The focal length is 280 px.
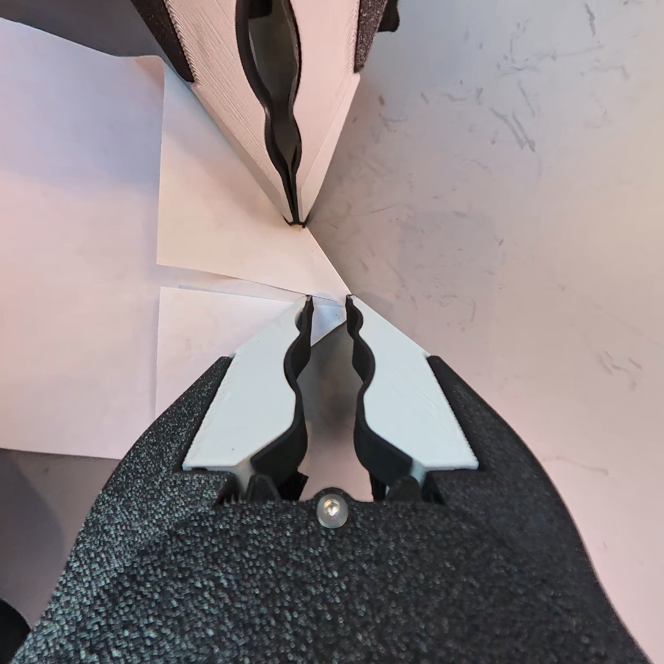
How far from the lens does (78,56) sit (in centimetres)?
15.0

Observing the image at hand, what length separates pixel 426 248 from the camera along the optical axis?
0.15 m

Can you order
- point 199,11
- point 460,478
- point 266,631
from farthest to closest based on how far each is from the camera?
point 199,11 > point 460,478 > point 266,631

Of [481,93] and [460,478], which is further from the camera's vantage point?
[481,93]

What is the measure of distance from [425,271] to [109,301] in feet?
0.59

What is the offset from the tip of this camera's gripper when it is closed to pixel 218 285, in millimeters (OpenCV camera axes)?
(-64, -12, 5)

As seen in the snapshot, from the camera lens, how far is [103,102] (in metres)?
0.15

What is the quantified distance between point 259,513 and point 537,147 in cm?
19.4

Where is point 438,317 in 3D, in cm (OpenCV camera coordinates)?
(5.8, -0.8, 15.1)

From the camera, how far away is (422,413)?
0.249ft

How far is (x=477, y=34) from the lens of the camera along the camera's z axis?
13.8 cm

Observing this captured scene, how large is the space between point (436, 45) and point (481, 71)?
0.086 ft

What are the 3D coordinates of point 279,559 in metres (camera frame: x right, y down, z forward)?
(-0.009, 0.037, 0.046)

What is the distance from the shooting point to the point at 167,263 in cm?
15.8

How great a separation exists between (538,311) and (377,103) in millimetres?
137

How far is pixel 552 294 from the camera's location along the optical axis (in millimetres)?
147

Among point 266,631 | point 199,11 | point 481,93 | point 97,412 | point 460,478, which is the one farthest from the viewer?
point 97,412

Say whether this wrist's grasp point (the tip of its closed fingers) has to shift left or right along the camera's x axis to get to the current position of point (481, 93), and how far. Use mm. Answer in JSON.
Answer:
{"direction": "right", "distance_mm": 75}

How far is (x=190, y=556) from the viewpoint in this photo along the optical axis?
0.05 meters

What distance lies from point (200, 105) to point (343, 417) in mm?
187

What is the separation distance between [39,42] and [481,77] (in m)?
0.23

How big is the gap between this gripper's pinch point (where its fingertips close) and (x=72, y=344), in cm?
15.6

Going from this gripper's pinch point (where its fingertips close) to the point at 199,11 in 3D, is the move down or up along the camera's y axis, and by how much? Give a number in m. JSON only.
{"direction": "up", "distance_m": 0.084}

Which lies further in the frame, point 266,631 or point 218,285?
point 218,285

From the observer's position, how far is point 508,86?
139 mm

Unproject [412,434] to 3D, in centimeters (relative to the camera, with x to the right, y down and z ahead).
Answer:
(2.0, 2.6, 7.0)
